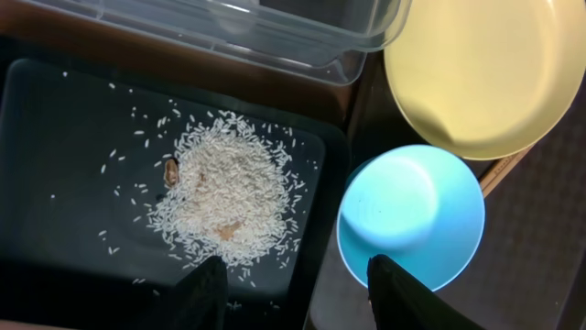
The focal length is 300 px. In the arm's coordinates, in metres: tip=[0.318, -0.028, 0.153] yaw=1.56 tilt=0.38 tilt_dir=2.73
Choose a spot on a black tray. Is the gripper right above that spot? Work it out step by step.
Black tray: pixel (66, 287)
Where the gripper would land: (265, 186)
Offset right in the picture ≈ -0.163 m
Offset up in the picture ≈ -0.083 m
Picture right, in the arm's axes = (cos(yaw), sin(yaw)) = (cos(1.56), sin(1.56)) = (0.011, 1.000)
Picture up, in the arm's axes = (-sin(yaw), cos(yaw)) = (-1.000, 0.011)
Move = offset right · picture right + offset up · picture up = -0.163 · (0.011, 1.000) + (-0.083) · (-1.000, 0.011) = (0.081, -0.164) m
Target = tip + move = (0.318, -0.028) + (0.081, -0.164) = (0.399, -0.192) m
Distance to move = √(0.081² + (-0.164)²) = 0.183 m
Lined up (within 0.02 m)? 0.183 ≥ 0.02, so no
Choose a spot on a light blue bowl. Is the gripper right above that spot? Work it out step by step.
Light blue bowl: pixel (412, 211)
Where the gripper would land: (265, 186)
Offset right in the picture ≈ 0.134 m
Offset up in the picture ≈ -0.026 m
Picture right, in the arm's axes = (cos(yaw), sin(yaw)) = (cos(1.56), sin(1.56)) = (0.011, 1.000)
Picture up, in the arm's axes = (-sin(yaw), cos(yaw)) = (-1.000, 0.011)
Move = offset right · picture right + offset up · picture up = 0.134 · (0.011, 1.000) + (-0.026) · (-1.000, 0.011) = (0.027, 0.134) m
Target = tip + move = (0.318, -0.028) + (0.027, 0.134) = (0.345, 0.106) m
Distance to move = √(0.027² + 0.134²) = 0.137 m
Lined up (within 0.02 m)? 0.137 ≥ 0.02, so no
